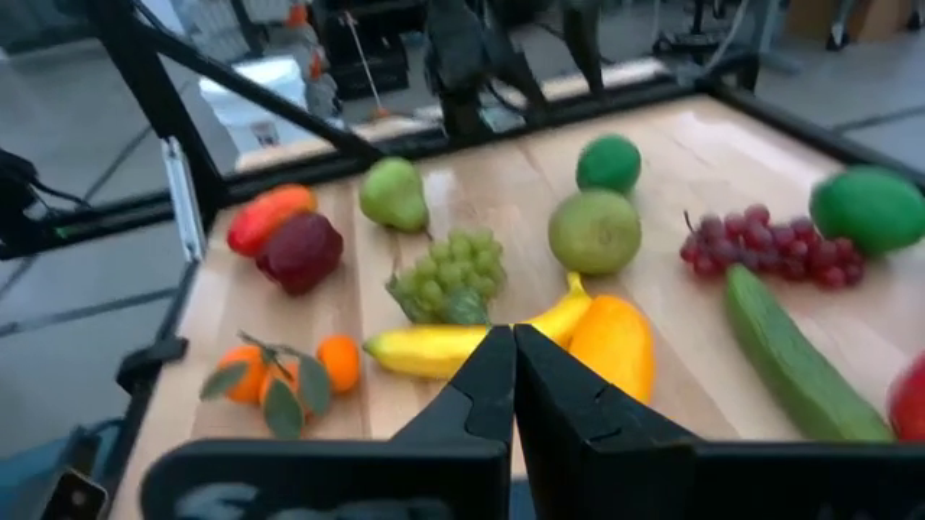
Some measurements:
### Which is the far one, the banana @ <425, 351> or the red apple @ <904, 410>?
The banana.

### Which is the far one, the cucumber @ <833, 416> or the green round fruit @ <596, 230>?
The green round fruit.

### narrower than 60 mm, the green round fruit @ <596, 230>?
No.

